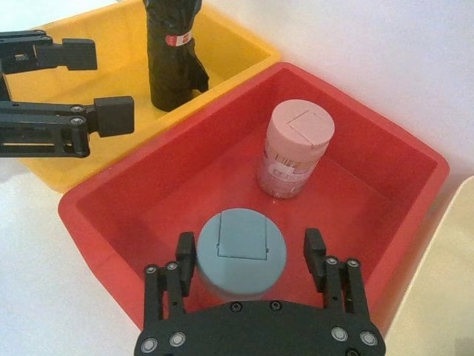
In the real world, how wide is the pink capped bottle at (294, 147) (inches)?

1.8

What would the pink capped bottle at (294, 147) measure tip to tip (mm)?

89

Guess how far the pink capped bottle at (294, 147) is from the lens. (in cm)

21.5

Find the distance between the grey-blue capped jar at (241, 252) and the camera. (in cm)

15.6

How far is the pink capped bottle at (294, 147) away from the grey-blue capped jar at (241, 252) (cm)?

9.5

